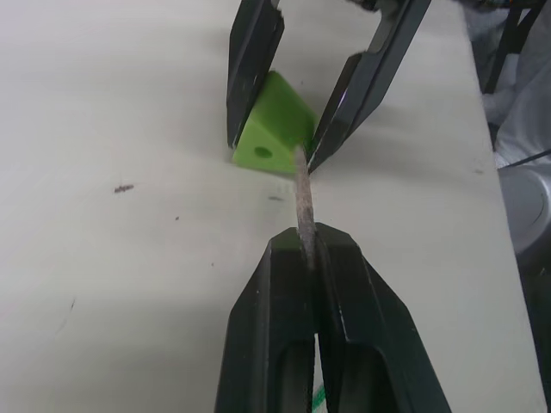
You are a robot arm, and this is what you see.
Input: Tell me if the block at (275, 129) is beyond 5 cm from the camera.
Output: yes
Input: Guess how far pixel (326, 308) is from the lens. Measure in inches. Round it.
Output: roughly 3 in
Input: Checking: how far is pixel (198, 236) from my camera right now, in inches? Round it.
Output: roughly 5 in
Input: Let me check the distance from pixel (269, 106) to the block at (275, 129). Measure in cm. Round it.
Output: roughly 1 cm
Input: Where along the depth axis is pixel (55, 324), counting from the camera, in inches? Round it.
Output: roughly 4 in
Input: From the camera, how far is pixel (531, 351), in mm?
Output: roughly 124 mm
